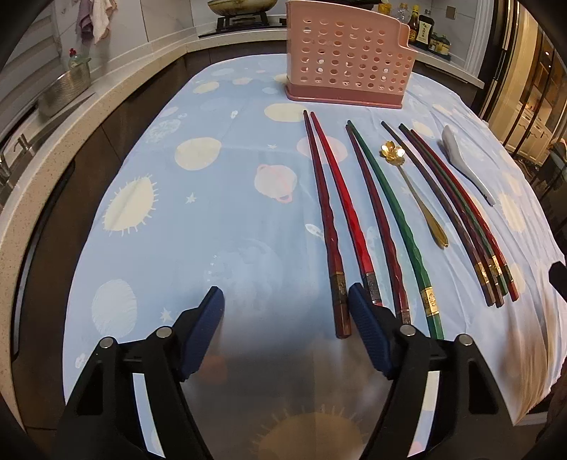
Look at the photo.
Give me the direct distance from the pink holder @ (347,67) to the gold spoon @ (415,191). About 18.3 centimetres, straight-line.
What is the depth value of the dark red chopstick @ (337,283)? Close to 12.8 centimetres.
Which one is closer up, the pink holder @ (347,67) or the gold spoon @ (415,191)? Pretty sure it's the gold spoon.
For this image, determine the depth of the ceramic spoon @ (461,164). Approximately 18.9 centimetres.
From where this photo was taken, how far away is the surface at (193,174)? Roughly 18.0 centimetres.
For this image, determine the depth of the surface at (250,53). 56.6 centimetres.
